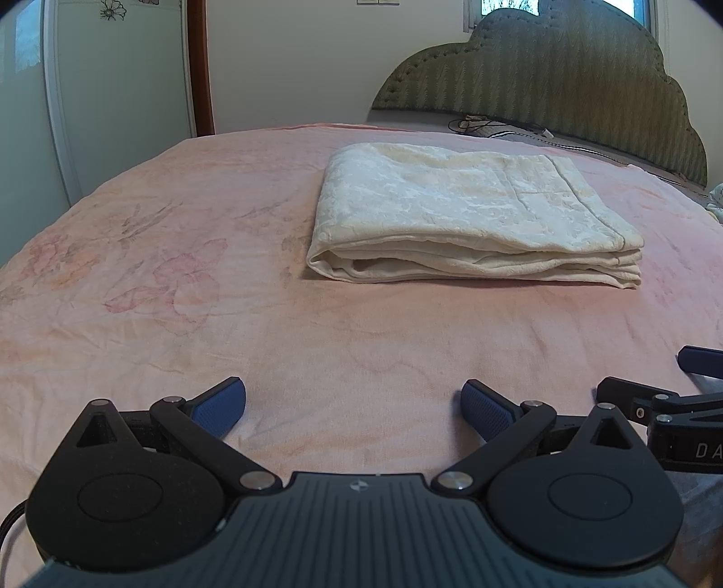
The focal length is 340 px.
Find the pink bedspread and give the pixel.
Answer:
[180, 271]

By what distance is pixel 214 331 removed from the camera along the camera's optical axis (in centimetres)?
17.0

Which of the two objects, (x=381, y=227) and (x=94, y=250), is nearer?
(x=381, y=227)

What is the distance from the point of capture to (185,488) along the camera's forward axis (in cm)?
5.2

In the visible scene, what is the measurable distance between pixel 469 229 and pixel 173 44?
3.905 ft

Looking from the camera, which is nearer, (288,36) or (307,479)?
(307,479)

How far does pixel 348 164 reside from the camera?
28.9 cm

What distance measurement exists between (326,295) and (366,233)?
43mm

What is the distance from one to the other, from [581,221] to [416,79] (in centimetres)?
122.9

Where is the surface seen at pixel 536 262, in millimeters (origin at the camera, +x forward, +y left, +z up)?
(201, -117, 25)

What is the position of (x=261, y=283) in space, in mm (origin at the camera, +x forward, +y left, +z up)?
(205, 62, 10)

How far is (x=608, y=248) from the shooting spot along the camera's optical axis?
199 millimetres

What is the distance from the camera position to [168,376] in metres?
0.143

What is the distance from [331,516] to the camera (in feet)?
0.167

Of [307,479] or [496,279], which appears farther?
[496,279]

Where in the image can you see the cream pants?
[470, 212]

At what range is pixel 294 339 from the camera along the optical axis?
0.170m

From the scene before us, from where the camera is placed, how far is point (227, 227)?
0.263m

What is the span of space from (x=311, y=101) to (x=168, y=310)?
135.0 centimetres
